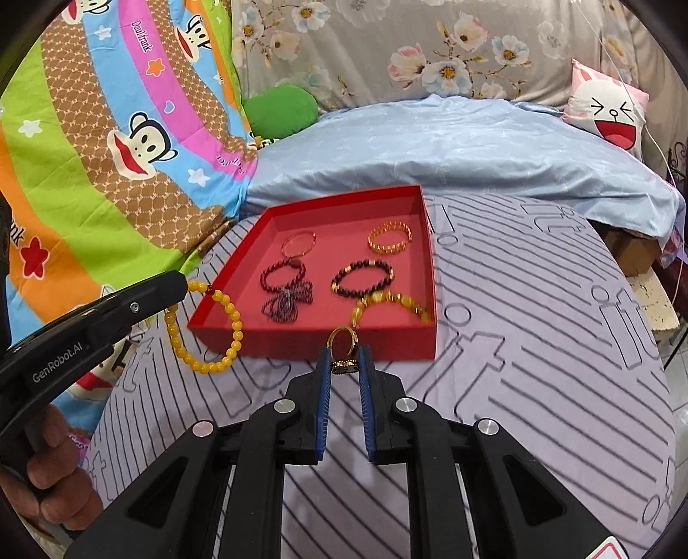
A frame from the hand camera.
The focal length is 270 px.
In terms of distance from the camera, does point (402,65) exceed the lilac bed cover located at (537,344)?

yes

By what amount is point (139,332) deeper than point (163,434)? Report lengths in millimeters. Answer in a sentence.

Point (139,332) is more remote from the camera than point (163,434) by 168 mm.

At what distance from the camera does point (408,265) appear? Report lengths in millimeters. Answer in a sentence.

The depth at point (408,265) is 293 mm.

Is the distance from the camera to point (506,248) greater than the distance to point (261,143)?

no

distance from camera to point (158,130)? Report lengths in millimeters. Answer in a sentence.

Relative to the camera, point (158,130) sits at a depth of 463 mm.

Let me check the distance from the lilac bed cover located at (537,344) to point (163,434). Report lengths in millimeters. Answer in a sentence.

In the real scene, the lilac bed cover located at (537,344) and point (163,434) are separated by 375 mm, point to point.

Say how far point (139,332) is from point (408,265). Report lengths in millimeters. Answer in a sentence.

The distance from point (139,332) to point (408,265) is 461 mm.

